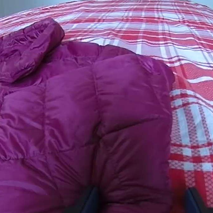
camera depth of the spot at [82, 183] - 10.9 centimetres.
range offset the spot at [123, 25] behind the spot at [44, 187] - 31.3 centimetres.
more distant: the spot at [112, 29] or the spot at [55, 42] - The spot at [112, 29].
camera depth of the spot at [44, 52] - 21.8 centimetres.
camera-to-spot at [2, 31] distance - 63.1 centimetres.
Euclidean the spot at [82, 183]–the spot at [123, 25] - 39.1 centimetres.
